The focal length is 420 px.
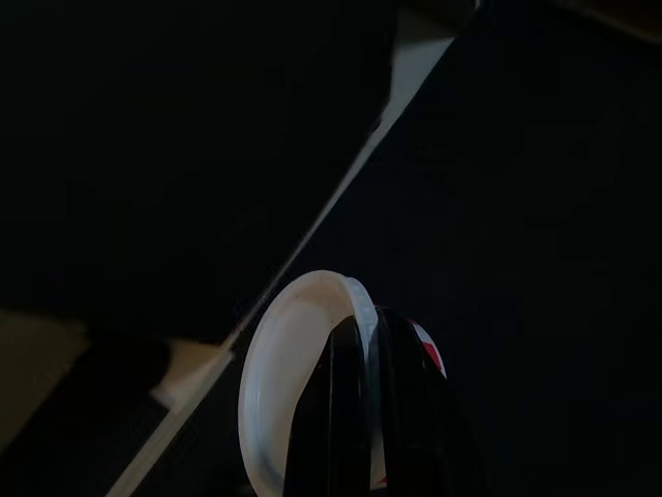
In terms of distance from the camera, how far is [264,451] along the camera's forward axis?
0.451ft

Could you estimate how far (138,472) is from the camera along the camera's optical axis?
2.092ft

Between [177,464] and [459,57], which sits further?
[459,57]

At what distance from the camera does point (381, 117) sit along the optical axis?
0.735 m

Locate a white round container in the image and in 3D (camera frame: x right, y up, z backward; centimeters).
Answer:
(284, 374), at (-1.7, -4.7, -14.8)

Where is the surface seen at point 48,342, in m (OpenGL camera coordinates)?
(-0.517, -0.179, -0.749)

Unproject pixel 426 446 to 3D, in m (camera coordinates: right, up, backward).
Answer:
(0.015, -0.032, -0.066)

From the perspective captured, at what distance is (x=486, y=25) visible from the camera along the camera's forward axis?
813 millimetres

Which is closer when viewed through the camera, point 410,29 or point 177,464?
point 177,464

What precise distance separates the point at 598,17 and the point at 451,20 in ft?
0.956

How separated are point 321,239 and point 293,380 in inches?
22.91

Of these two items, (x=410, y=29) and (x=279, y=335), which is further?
(x=410, y=29)

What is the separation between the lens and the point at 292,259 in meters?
0.704

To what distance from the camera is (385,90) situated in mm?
708

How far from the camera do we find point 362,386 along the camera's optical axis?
3.15 inches

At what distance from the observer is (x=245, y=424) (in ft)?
0.474

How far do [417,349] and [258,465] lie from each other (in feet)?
0.263

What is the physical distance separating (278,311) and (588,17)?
97.0 centimetres
